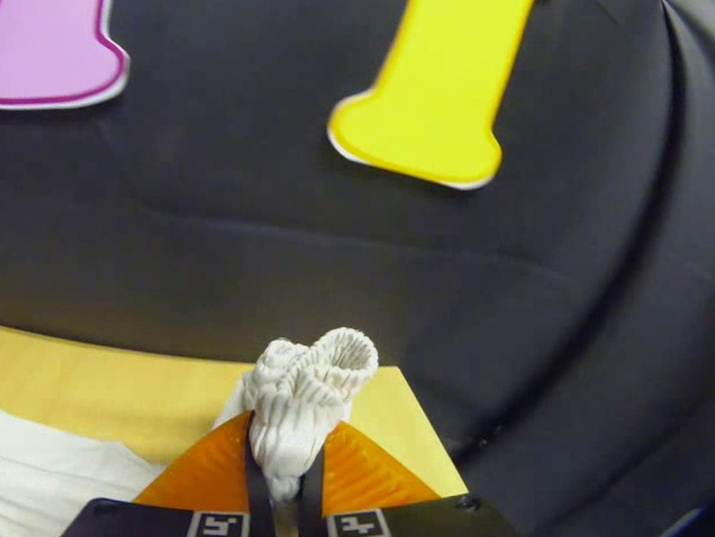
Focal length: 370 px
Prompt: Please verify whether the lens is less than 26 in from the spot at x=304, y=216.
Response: Yes

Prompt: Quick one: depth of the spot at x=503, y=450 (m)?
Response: Around 0.558 m

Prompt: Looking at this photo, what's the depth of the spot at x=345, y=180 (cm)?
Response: Around 33.2 cm

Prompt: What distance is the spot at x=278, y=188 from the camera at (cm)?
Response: Around 31.9 cm

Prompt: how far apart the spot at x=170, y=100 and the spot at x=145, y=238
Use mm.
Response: Around 159 mm

